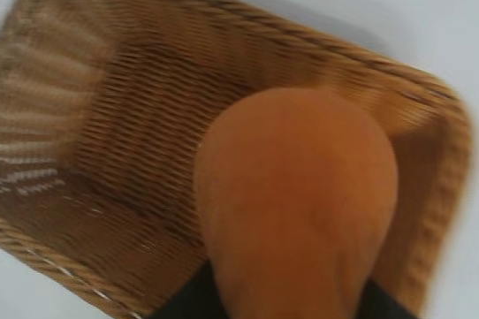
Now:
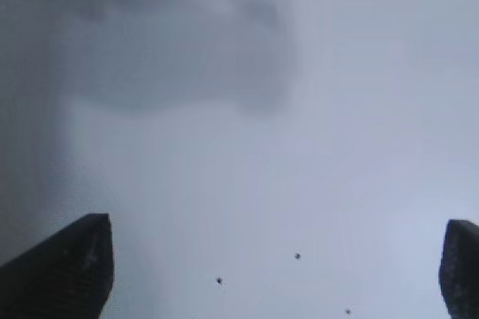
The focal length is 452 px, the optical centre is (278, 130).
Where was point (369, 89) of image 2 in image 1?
out of view
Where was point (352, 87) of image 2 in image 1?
out of view
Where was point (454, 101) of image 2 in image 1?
out of view
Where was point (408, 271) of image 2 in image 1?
out of view
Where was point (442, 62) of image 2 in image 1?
out of view
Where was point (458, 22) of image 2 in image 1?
out of view
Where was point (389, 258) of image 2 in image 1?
out of view
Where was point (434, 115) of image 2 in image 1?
out of view
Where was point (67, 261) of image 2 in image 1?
on the gripper
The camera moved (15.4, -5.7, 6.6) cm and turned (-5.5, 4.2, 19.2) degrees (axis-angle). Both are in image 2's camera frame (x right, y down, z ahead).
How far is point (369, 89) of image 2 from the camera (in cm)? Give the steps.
In image 1: out of view, so can't triangulate
Depth by eye ≈ 24.9 cm
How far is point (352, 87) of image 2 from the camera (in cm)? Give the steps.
In image 1: out of view, so can't triangulate
Depth by eye ≈ 24.9 cm
